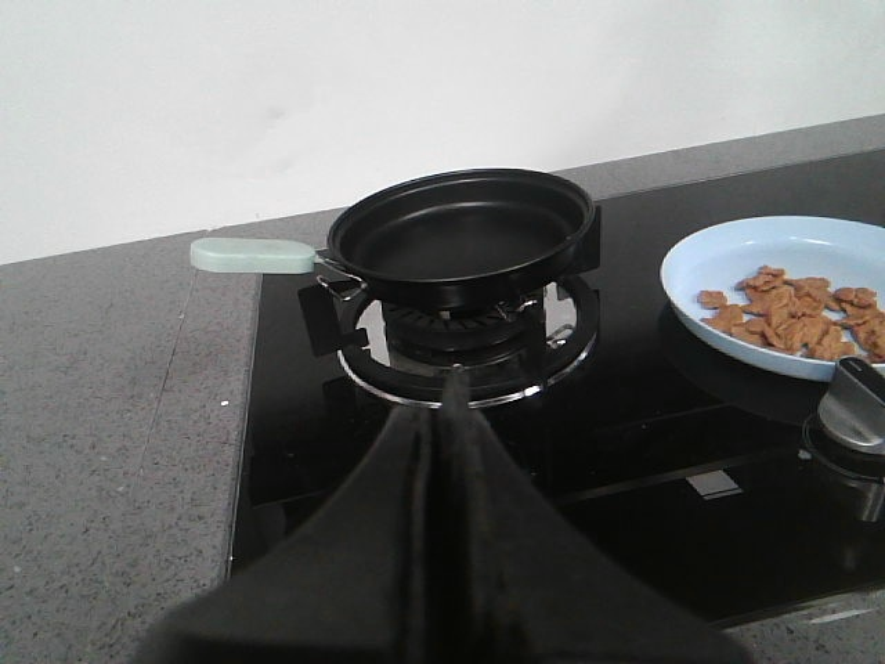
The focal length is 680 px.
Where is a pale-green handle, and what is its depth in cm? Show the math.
Location: (213, 255)
Opposite edges: (190, 253), (315, 258)
Size in the image = √((315 - 190)² + (258 - 253)²) = 125 px
Actual size ≈ 6.3 cm
Distance from the camera = focal length · actual size / size in the image = 680 · 6.3 / 125 = 34.3 cm
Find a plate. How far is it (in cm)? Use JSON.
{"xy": [840, 249], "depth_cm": 48.7}
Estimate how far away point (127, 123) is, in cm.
61.7
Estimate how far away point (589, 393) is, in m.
0.398
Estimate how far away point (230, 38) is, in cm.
59.8
